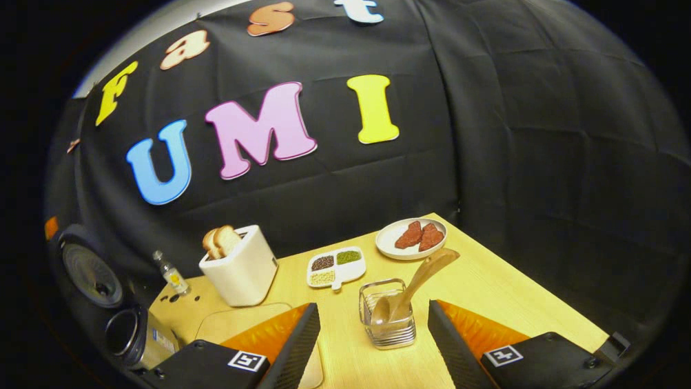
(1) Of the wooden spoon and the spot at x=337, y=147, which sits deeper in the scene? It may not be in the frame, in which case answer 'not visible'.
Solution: The spot at x=337, y=147
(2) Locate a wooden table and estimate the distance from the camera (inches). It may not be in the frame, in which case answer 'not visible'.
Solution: x=514, y=300, 10 inches
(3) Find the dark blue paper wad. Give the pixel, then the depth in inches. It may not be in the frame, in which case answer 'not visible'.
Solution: not visible
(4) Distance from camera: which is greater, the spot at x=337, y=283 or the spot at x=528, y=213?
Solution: The spot at x=528, y=213
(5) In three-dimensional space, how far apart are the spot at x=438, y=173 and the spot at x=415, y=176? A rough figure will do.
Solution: 5 inches
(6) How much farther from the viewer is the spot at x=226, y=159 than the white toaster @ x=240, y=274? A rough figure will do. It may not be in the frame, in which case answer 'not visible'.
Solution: 9 inches
